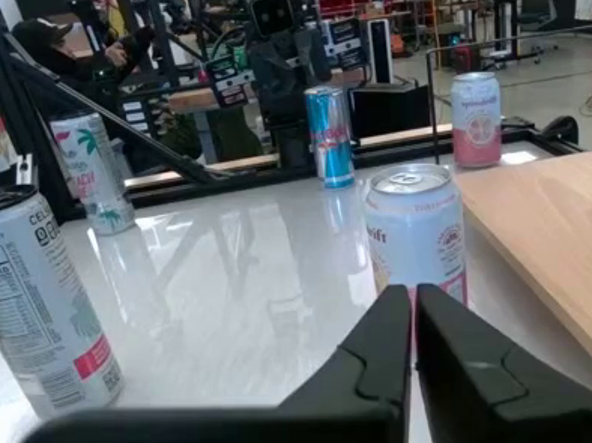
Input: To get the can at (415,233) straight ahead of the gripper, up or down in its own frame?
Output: down
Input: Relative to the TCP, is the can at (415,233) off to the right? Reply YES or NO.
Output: YES
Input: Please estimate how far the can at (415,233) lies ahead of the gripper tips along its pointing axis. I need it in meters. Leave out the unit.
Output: 0.129
